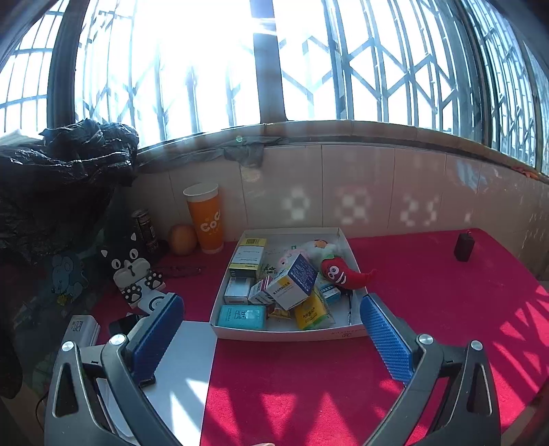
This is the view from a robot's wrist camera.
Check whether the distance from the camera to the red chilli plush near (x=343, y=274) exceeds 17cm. Yes
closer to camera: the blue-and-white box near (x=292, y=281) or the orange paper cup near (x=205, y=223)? The blue-and-white box
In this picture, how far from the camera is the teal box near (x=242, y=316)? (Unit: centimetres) ~31.7cm
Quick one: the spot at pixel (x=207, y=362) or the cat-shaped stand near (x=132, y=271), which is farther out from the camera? The cat-shaped stand near (x=132, y=271)
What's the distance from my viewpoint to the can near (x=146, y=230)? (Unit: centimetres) ~49.0cm
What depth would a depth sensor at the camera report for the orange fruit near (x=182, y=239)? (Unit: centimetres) ~50.2cm
